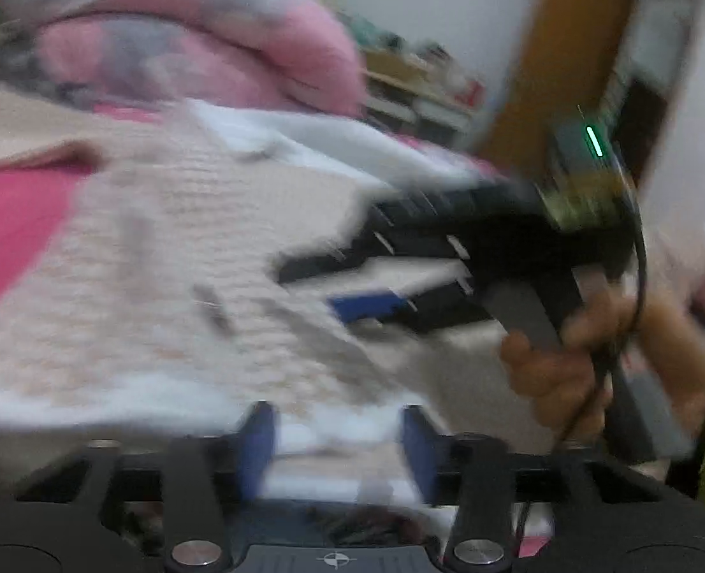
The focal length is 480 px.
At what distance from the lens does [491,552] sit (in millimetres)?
61

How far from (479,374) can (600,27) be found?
9.778ft

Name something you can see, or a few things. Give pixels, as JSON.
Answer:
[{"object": "houndstooth coat", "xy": [184, 273]}]

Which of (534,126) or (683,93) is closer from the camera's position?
(683,93)

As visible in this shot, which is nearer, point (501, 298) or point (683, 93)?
point (501, 298)

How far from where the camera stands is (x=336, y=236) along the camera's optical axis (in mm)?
436

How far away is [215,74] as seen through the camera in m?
0.752

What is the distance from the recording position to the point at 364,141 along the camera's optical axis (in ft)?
2.245

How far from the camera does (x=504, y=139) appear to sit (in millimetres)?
2434

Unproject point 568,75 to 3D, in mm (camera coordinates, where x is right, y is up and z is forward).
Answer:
(1264, 1239, 2403)

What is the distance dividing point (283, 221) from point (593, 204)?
11.13 inches

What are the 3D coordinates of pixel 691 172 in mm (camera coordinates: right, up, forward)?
(1525, 524, 1710)

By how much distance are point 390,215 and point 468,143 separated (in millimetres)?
2461

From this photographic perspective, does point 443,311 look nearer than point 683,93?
Yes

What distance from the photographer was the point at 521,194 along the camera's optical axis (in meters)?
0.205

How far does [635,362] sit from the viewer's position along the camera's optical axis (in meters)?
0.197

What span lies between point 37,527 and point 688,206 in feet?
7.514

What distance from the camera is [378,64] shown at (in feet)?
7.203
